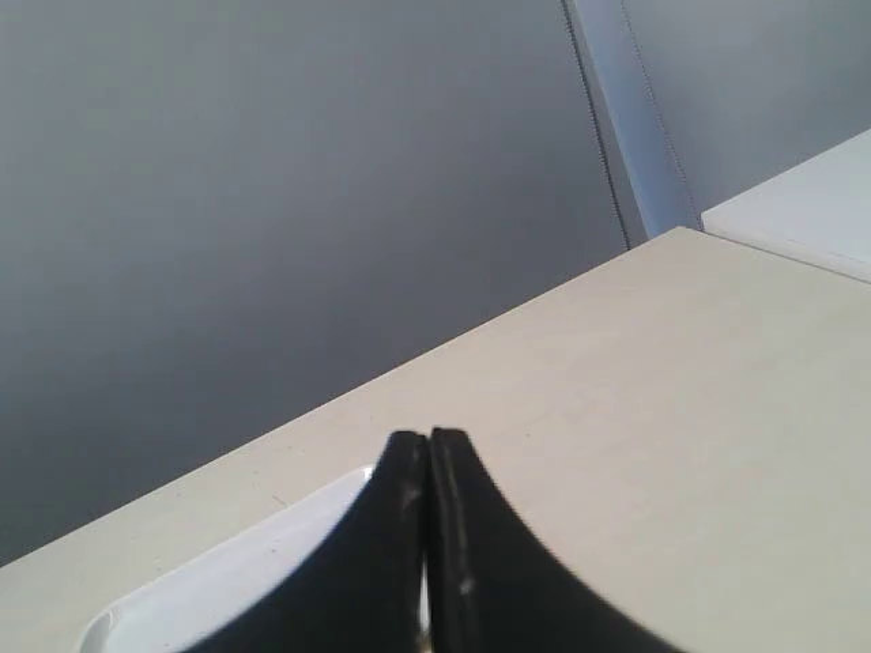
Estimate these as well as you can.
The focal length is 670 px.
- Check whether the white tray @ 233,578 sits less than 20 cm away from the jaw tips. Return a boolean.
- false
